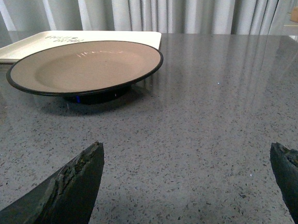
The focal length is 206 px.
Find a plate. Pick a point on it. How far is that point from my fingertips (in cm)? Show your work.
Where the fingertips would meet: at (181, 148), depth: about 10.0 cm
Plate: at (85, 66), depth: about 38.4 cm
Ahead = object depth - fingertip depth = 38.4 - 10.0 = 28.4 cm
Right of the fingertips: about -15.8 cm
Down from the fingertips: about -9.0 cm
Total distance = sqrt(ahead^2 + right^2 + down^2) = sqrt(28.4^2 + (-15.8)^2 + (-9.0)^2) = 33.7 cm
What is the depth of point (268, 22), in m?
0.685
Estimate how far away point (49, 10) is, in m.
0.695
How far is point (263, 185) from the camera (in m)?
0.185
